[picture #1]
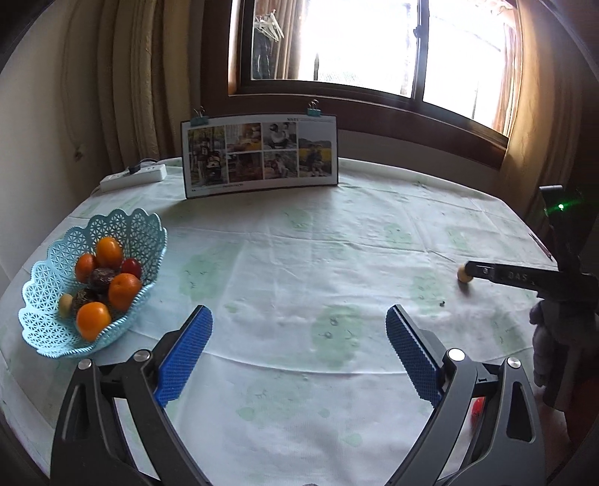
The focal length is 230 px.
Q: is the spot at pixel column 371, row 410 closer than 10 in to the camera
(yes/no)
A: Yes
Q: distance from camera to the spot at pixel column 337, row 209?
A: It's 14.4 in away.
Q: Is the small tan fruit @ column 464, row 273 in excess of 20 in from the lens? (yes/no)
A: No
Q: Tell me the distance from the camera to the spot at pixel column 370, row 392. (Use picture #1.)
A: The depth is 5.8 in.
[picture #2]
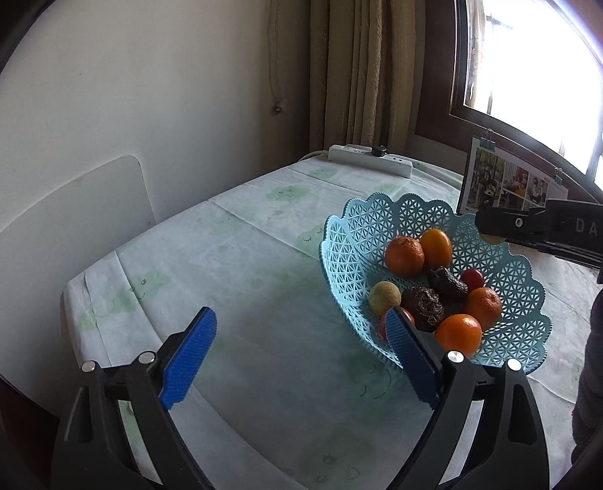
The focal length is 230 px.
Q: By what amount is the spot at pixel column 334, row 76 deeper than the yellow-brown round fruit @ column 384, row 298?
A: It's 18.4 in farther away.
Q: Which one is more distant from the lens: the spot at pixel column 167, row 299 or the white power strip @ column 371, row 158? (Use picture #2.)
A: The white power strip @ column 371, row 158, I'd say.
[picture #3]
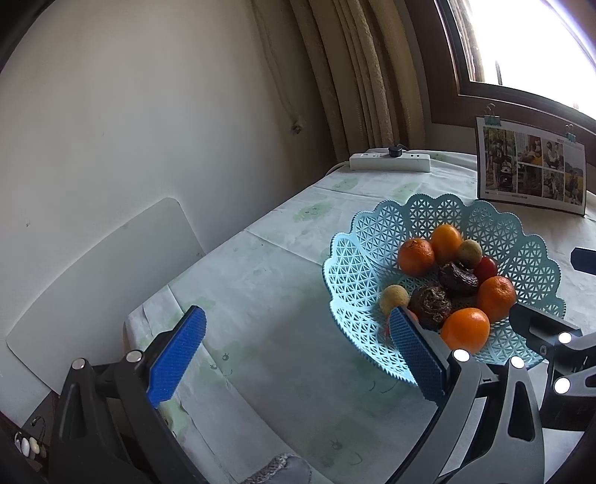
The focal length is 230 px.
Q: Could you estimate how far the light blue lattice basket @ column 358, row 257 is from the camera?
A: The camera is 8.3 in from the light blue lattice basket @ column 358, row 257.
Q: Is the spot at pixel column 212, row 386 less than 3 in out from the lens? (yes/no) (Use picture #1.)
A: No
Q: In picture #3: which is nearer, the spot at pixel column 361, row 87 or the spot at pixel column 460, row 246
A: That would be the spot at pixel column 460, row 246.
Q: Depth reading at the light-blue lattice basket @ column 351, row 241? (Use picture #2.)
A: Estimated at 7.9 in.
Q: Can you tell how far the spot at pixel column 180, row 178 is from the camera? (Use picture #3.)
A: Looks like 21.2 in.
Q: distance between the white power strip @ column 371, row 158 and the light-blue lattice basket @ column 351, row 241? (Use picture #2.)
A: Estimated: 12.9 in.
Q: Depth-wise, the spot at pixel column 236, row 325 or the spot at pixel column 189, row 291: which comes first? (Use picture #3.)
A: The nearer one is the spot at pixel column 236, row 325.
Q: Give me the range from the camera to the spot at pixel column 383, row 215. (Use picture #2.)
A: About 8.9 in.
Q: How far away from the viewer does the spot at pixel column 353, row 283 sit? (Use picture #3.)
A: Roughly 7.5 in from the viewpoint.
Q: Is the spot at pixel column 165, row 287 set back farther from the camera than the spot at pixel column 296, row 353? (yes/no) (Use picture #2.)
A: Yes
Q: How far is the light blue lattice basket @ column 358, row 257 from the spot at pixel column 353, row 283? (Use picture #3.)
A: About 1.2 in.
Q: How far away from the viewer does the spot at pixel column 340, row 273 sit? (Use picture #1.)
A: The spot at pixel column 340, row 273 sits about 10.0 in away.
